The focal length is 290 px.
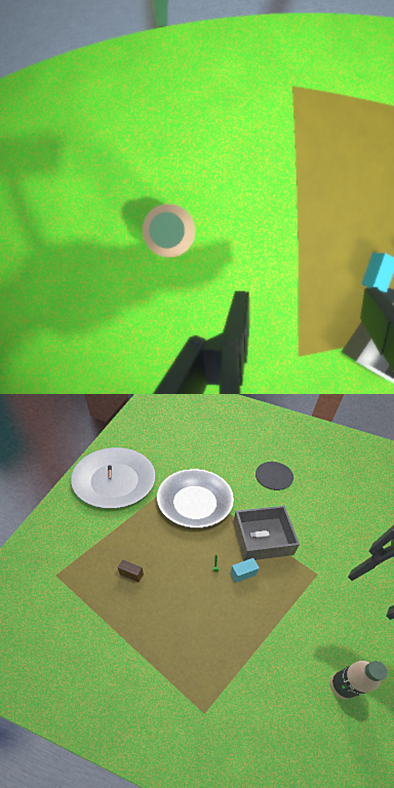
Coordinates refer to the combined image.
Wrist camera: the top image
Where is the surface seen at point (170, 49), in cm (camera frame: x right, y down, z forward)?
(-4.9, -21.8, 39.9)

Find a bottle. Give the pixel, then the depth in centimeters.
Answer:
[169, 229], 24.2 centimeters

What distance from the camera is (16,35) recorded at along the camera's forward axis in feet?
4.205

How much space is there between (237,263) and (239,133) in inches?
6.86

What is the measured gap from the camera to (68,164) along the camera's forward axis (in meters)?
0.371

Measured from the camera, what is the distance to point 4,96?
376mm

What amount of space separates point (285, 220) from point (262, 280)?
0.288 feet

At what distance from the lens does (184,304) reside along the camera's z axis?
358mm

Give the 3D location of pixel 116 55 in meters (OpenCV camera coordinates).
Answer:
(-0.128, -0.205, 0.393)

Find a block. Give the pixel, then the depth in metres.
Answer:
(380, 271), 0.345 metres

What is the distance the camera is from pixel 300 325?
1.183ft

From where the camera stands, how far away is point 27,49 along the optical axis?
4.182 feet

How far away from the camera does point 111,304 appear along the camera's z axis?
35.3 centimetres

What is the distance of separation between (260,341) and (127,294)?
185 mm

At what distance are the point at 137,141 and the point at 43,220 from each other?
0.543ft

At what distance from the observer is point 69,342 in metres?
0.342
